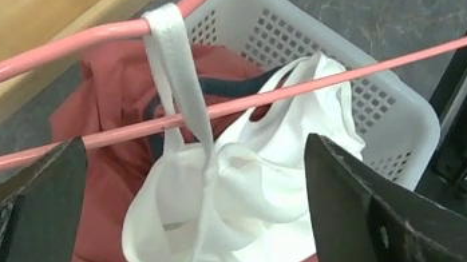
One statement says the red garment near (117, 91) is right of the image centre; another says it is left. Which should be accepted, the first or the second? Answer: The second.
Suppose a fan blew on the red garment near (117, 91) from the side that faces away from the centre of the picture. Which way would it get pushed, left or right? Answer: Right.
